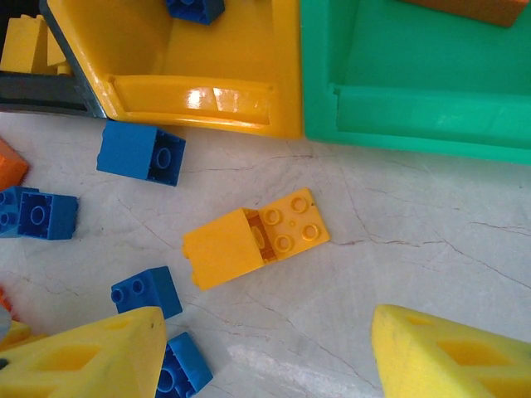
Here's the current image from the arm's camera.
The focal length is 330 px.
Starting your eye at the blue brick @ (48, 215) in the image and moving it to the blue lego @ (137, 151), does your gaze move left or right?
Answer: right
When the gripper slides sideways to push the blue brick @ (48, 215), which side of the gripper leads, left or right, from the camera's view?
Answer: left
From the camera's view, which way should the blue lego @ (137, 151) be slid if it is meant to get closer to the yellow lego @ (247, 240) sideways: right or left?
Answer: right
